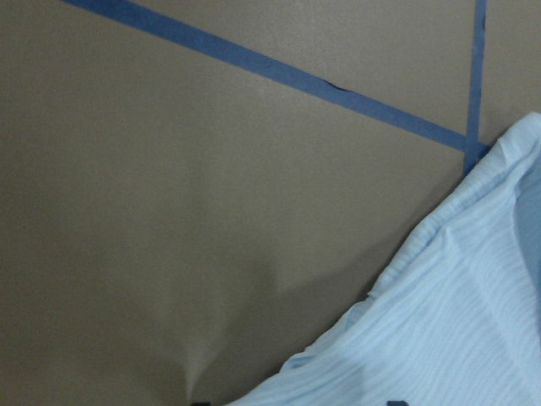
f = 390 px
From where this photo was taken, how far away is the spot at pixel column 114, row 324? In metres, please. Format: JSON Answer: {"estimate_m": 0.146}
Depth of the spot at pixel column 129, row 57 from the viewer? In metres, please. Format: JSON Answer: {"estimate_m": 0.156}
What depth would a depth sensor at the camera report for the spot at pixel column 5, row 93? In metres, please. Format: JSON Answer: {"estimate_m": 0.138}
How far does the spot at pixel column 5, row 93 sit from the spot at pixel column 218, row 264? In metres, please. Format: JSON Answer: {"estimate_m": 0.100}
